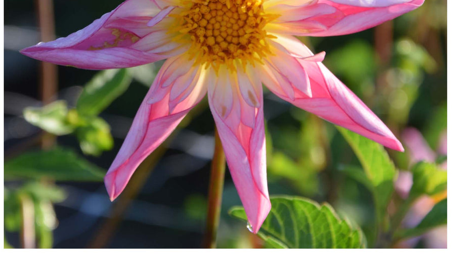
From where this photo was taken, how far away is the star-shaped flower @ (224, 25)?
Around 238 millimeters
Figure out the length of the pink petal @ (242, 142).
Around 43 millimeters
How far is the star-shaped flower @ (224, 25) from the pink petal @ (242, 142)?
Around 33 millimeters
